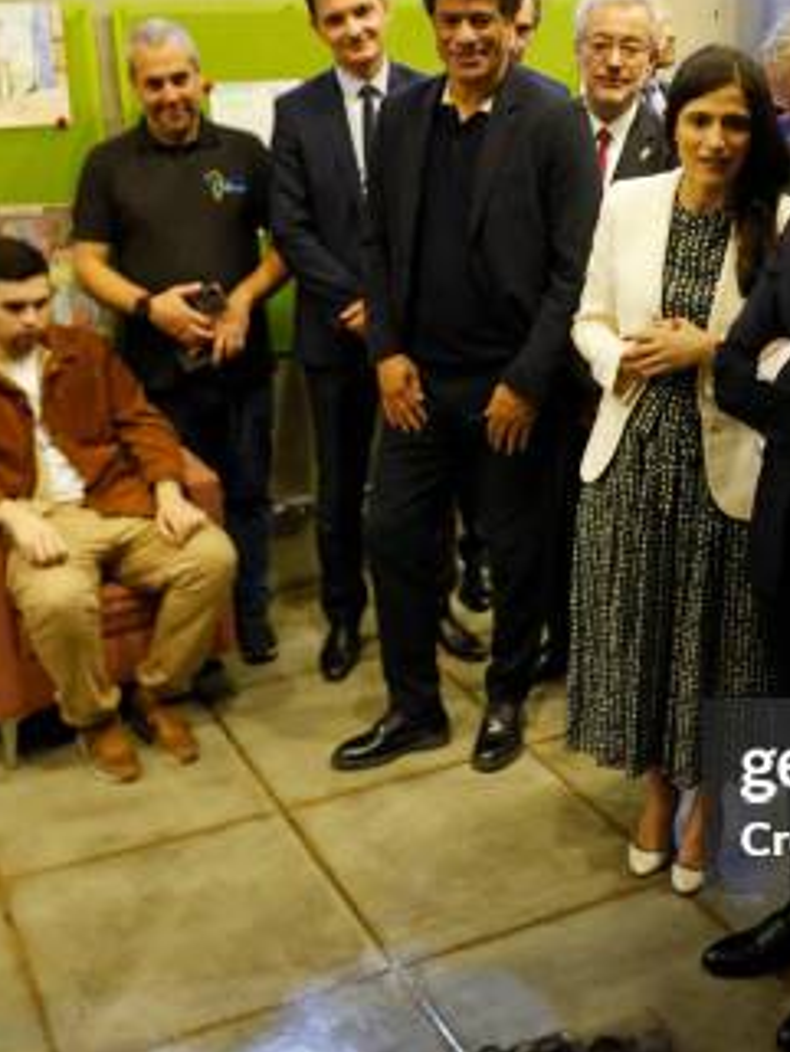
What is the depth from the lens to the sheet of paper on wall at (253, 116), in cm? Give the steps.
Edge pixels: (212, 85), (298, 85)
Actual size parallel to the image plane ≈ 23.0 cm
Apparent size = 298 − 212 = 86 px
Focal length ≈ 1400 px
Depth = focal length × actual size / apparent size = 1400 × 23.0 / 86 = 374.4 cm
